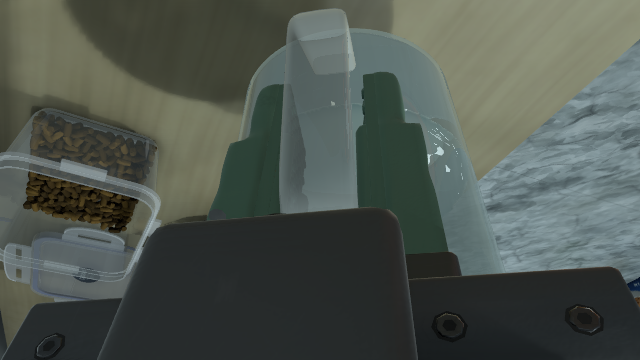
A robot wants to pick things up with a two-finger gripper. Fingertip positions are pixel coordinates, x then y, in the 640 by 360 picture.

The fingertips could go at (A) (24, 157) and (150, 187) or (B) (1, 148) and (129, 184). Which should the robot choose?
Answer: A

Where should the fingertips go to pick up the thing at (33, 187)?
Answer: [[24, 156], [149, 189]]

